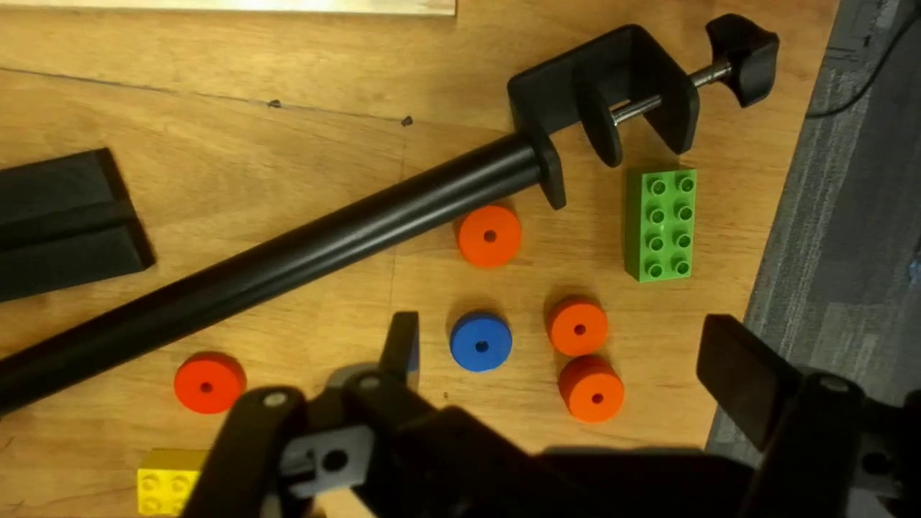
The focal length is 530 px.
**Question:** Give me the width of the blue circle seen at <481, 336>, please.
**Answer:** 3.8 centimetres

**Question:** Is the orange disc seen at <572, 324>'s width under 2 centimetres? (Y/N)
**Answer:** N

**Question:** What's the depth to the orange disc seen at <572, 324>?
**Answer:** 31.6 centimetres

